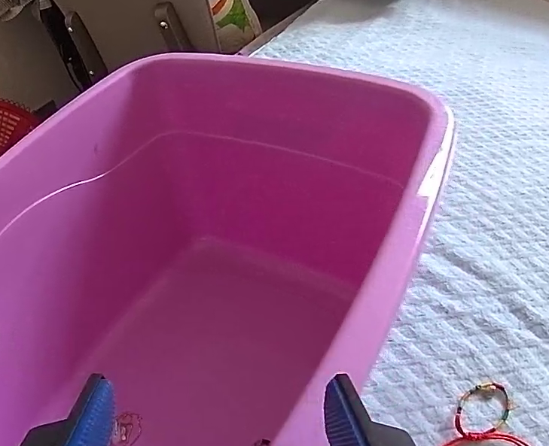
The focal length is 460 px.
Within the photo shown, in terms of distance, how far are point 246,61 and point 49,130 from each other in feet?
0.474

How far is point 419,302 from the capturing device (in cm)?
37.7

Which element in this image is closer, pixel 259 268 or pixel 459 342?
pixel 459 342

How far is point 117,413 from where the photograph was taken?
0.320 m

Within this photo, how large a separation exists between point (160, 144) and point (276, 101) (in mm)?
111

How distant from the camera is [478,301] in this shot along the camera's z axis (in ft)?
1.212

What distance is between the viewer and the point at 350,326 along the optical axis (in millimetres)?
152

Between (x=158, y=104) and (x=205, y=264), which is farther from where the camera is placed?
(x=205, y=264)

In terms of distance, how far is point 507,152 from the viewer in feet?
1.680

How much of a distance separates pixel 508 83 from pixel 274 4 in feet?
1.924

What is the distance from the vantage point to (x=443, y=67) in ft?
2.206

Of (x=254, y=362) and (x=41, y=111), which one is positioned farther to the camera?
(x=41, y=111)

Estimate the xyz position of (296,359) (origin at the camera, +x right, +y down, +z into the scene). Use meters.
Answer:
(0.018, 0.105, 0.345)

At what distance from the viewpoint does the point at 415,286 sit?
38.9 cm

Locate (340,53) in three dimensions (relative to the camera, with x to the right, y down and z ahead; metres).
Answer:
(0.110, -0.274, 0.711)

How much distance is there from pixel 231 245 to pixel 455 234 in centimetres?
21.6

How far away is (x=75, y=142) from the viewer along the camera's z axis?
0.308m

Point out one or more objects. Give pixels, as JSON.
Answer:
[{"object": "necklace", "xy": [126, 439]}]
